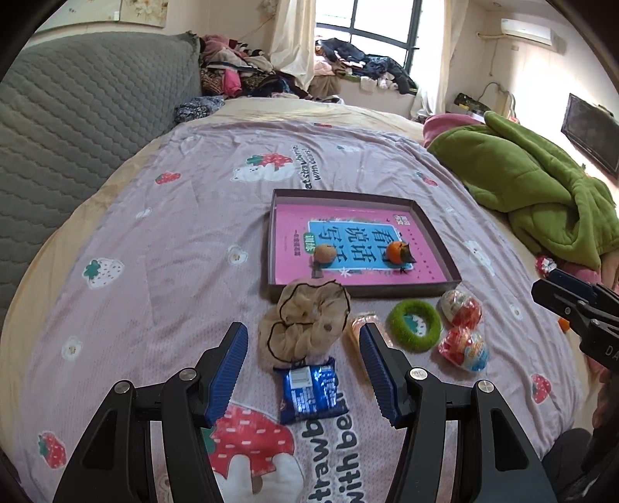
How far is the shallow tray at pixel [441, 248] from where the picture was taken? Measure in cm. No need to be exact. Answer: 38 centimetres
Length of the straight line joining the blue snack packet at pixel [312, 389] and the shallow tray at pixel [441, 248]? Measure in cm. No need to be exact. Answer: 33 centimetres
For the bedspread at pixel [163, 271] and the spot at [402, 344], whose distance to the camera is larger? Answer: the bedspread at pixel [163, 271]
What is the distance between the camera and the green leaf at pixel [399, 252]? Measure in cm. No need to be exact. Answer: 35 centimetres
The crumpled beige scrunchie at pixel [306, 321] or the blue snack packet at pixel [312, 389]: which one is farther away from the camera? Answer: the crumpled beige scrunchie
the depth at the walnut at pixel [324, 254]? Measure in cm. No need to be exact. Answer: 34 centimetres
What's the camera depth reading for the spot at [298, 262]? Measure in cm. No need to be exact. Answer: 35 centimetres
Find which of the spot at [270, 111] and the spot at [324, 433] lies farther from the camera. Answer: the spot at [270, 111]
